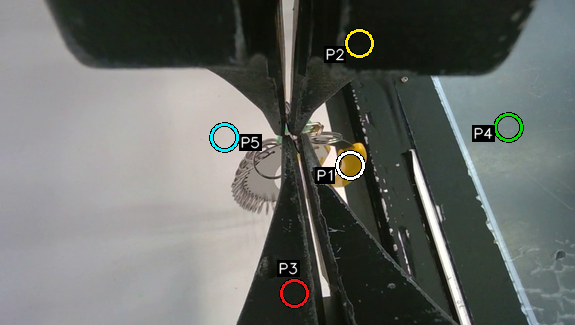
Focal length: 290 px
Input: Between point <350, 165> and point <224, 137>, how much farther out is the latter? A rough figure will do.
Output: approx. 7 inches
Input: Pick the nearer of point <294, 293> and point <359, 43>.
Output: point <359, 43>
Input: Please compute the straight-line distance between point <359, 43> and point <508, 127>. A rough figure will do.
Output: approx. 18 inches
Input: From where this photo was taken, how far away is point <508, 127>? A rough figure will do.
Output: approx. 15 inches
